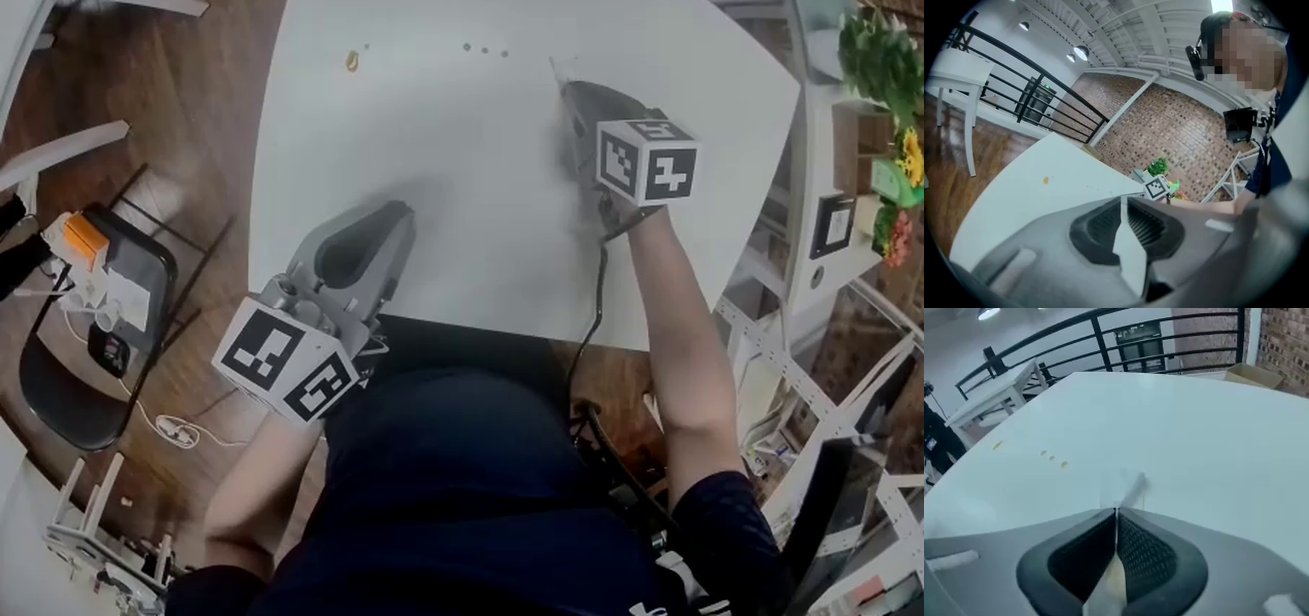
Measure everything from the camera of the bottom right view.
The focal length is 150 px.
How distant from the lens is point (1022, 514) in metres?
0.140

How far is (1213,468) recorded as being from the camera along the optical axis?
117 mm

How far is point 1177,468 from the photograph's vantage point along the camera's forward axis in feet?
0.419

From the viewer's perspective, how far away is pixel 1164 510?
111 mm

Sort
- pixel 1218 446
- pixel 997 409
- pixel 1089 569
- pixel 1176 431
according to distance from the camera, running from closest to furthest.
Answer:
pixel 1089 569
pixel 1218 446
pixel 1176 431
pixel 997 409

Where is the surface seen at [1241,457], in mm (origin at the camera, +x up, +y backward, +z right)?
(0, -114, 108)

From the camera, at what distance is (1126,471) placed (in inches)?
5.59

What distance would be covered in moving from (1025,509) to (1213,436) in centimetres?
19.8

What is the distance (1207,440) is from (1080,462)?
0.424 ft

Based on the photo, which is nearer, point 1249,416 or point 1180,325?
point 1249,416

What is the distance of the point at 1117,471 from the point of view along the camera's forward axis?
0.143 metres

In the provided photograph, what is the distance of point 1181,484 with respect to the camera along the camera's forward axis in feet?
0.388

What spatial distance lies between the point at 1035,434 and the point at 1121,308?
4.752 ft

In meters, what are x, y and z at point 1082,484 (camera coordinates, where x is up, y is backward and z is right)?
(-0.021, -0.145, -0.031)

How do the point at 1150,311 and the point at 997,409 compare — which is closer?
the point at 997,409

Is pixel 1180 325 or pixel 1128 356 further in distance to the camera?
pixel 1128 356

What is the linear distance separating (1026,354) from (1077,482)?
6.689 m

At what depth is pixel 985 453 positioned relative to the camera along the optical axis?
0.242 metres

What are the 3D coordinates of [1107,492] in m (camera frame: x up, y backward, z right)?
(-0.027, -0.139, -0.008)

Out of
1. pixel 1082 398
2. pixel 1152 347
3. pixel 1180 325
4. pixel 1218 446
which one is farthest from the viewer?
pixel 1152 347

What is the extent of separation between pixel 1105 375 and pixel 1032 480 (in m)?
0.269

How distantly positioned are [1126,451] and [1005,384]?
2.966 ft

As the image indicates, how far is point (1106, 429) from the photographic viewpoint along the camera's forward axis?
188 mm
